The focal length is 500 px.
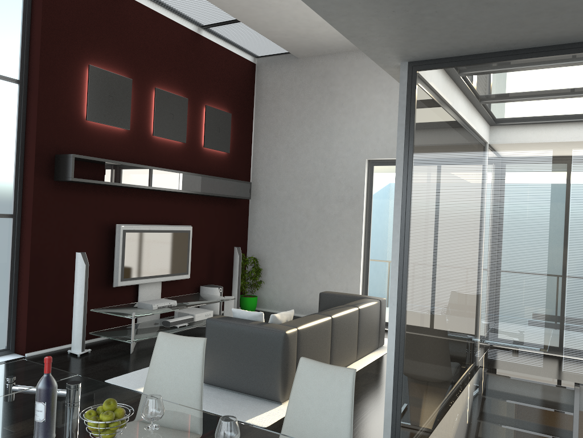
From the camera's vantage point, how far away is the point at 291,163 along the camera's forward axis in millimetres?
8893

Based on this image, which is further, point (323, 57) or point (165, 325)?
point (323, 57)

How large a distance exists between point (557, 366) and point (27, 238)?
5316 millimetres

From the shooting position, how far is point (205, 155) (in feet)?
26.9

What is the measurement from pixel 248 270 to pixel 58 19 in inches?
202

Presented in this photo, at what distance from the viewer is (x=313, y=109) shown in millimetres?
8703

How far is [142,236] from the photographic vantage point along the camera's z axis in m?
6.79

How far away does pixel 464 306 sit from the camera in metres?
3.04

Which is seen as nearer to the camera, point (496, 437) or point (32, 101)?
point (496, 437)

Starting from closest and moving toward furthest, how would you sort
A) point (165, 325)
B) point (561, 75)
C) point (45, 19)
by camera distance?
1. point (561, 75)
2. point (45, 19)
3. point (165, 325)

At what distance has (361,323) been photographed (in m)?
6.07

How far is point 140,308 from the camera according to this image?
648 centimetres

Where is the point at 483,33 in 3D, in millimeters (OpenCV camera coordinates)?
(1031, -994, 2709)

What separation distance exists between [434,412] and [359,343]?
2.95 metres

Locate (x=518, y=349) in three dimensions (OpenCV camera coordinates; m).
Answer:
(1.30, 0.75, 2.88)

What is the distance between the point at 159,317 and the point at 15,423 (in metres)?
5.26

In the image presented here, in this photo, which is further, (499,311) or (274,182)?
(274,182)

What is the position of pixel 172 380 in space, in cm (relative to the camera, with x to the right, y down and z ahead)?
(-66, 90, 283)

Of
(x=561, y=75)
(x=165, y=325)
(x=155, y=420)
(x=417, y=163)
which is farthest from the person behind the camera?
(x=165, y=325)

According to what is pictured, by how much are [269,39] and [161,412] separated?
6933 millimetres

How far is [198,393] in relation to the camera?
2773 mm

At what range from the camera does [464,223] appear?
3046 millimetres

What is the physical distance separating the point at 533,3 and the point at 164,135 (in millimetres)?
5775
